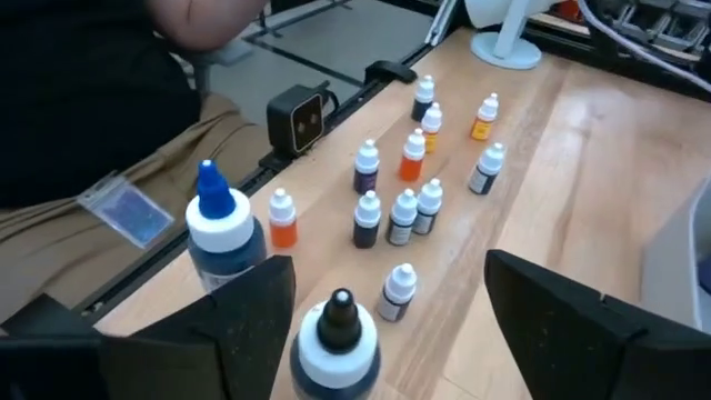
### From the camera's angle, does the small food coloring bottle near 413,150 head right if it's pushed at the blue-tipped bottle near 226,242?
no

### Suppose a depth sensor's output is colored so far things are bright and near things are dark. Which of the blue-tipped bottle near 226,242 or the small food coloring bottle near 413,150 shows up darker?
the blue-tipped bottle

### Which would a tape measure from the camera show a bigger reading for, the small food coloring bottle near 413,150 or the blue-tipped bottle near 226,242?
the small food coloring bottle

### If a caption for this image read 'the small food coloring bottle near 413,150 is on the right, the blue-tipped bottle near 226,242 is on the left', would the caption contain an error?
no

